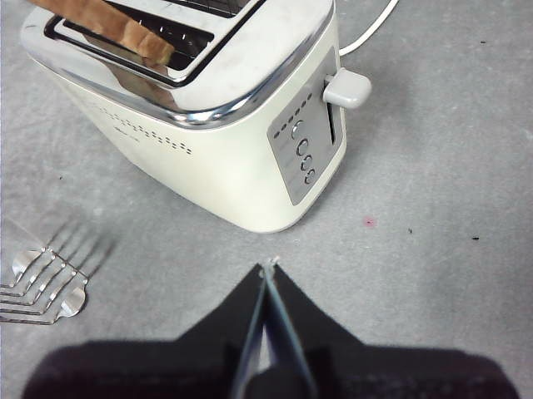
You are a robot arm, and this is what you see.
The straight-line distance between the gripper tips and the button at (304, 145) is 17 centimetres.
The straight-line distance between the gripper tips and the toaster at (236, 124) is 12 centimetres.
